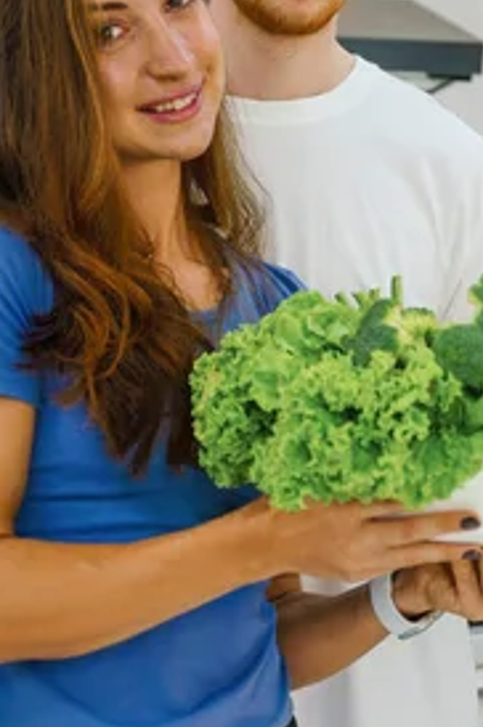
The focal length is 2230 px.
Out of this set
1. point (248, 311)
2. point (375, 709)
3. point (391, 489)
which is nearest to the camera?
point (391, 489)

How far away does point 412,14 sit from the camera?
3520mm

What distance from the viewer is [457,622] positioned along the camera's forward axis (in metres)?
2.16

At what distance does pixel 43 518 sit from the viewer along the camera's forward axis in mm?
1602

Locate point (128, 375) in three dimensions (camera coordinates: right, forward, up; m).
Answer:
(-0.08, 1.61, -0.01)

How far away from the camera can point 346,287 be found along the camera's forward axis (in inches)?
81.2

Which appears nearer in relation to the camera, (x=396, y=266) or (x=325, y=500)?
(x=325, y=500)

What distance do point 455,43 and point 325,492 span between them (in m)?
2.00

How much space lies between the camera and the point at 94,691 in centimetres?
161

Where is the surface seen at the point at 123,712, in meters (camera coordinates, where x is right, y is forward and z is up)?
(-0.08, 1.60, -0.25)

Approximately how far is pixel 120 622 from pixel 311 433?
200 mm

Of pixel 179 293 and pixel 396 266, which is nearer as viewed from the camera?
pixel 179 293

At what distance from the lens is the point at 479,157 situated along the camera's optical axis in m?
2.14

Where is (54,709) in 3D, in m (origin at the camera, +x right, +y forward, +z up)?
(-0.13, 1.60, -0.25)

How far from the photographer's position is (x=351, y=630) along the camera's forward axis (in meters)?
1.83

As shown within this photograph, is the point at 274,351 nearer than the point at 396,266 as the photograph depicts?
Yes

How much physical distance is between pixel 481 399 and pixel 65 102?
381 millimetres

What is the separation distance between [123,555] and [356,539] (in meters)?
0.16

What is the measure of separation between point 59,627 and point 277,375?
0.23 meters

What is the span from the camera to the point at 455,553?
5.16ft

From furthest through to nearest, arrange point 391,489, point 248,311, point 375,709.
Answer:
point 375,709, point 248,311, point 391,489

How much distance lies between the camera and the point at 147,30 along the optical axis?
1658 millimetres

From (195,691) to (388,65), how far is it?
72.6 inches
